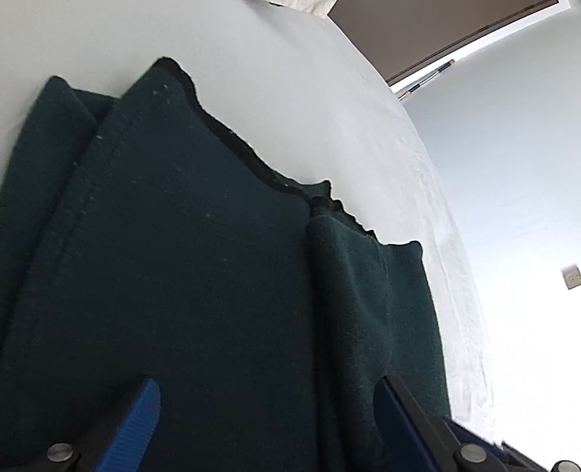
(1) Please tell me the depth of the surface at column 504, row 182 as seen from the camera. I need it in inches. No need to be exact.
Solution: 64
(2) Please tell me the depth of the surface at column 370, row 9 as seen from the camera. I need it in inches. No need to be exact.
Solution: 84
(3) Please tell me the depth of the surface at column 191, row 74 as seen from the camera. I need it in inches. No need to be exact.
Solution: 11
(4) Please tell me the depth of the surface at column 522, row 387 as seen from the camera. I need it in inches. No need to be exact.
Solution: 45
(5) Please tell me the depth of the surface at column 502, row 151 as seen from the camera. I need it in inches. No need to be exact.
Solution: 67
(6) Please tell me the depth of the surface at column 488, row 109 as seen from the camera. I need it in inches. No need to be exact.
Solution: 75
